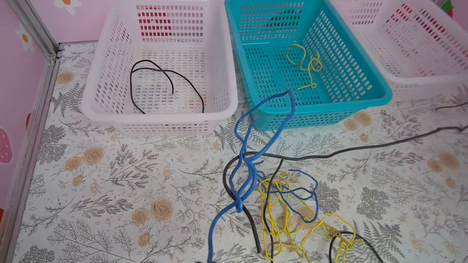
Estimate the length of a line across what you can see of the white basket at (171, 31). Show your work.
Real size: about 26.4 cm
Opposite edges: (91, 67), (233, 64)
Size in pixels = sqrt((233 - 91)^2 + (67 - 64)^2) = 142 px
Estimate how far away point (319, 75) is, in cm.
50.4
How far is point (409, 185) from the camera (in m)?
0.40
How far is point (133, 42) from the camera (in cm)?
52.2
